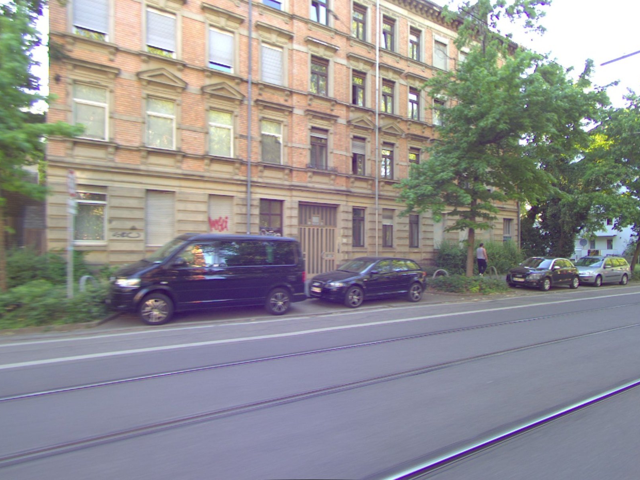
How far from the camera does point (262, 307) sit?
10.5 meters

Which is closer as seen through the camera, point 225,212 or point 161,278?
point 161,278

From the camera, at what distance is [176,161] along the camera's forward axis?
15.3 m

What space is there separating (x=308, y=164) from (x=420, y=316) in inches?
432

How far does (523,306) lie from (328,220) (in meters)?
11.2

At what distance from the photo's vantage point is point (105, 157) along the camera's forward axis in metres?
14.0

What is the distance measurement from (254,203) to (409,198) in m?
6.72

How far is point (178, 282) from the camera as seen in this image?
8.73 meters

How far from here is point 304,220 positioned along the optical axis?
18.8 m

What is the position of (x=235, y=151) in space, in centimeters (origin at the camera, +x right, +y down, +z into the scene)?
(-361, -364, 1671)

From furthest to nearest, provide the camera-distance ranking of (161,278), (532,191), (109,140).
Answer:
(532,191), (109,140), (161,278)

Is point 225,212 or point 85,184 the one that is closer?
point 85,184

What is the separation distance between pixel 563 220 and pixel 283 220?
1930 cm

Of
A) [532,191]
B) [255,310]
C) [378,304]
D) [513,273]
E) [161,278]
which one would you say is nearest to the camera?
[161,278]

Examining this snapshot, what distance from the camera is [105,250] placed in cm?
1404

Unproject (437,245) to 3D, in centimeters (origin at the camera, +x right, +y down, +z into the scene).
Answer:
(680, 28, 2299)

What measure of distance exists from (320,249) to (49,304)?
1425cm

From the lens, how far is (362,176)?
2044 centimetres

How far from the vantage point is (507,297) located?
12934mm

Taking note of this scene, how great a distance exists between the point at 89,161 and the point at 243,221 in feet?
19.9

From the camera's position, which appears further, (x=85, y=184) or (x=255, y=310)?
(x=85, y=184)

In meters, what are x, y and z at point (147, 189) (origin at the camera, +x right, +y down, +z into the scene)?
(-6.62, -1.84, 15.01)

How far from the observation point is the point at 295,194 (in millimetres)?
18125
